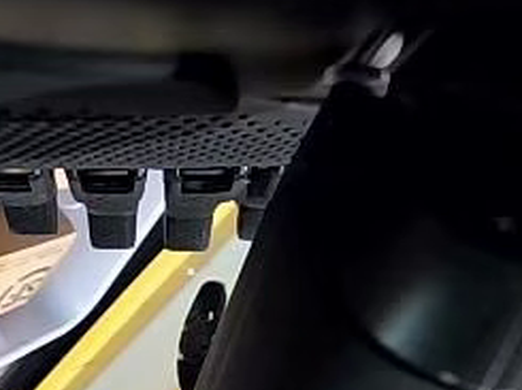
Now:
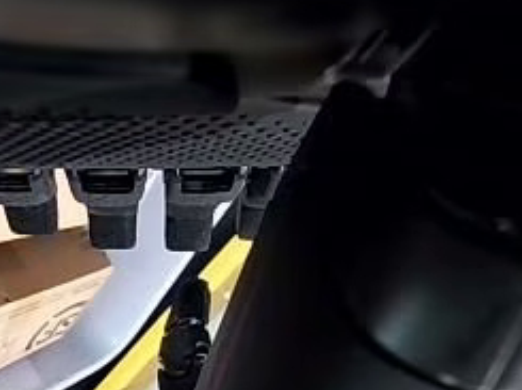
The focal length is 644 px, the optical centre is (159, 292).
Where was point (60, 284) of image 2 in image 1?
[25, 248]
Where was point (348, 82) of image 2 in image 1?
on the gripper
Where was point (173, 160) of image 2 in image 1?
on the gripper
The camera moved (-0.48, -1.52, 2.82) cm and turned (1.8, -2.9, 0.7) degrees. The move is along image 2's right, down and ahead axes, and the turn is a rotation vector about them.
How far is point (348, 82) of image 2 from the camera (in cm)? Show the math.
Same point in image 1: it moves with the camera, so can't triangulate
Depth by eye: about 6.0 cm
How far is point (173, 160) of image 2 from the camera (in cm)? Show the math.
Same point in image 1: it moves with the camera, so can't triangulate
Depth by eye: about 10.3 cm
